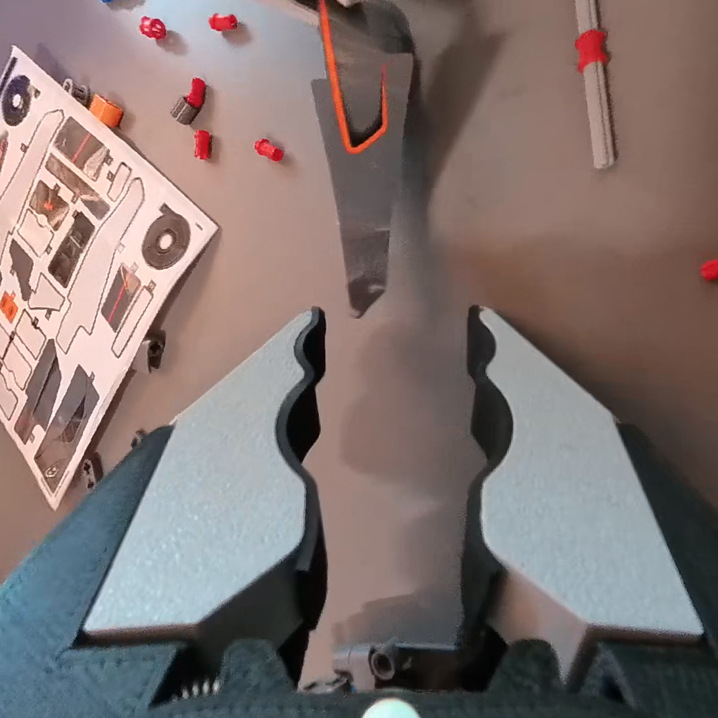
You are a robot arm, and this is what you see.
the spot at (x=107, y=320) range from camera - 231 millimeters
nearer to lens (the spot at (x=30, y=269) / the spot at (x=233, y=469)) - The spot at (x=233, y=469)
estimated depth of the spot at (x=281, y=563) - 69 millimeters
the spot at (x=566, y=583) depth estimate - 64 millimeters
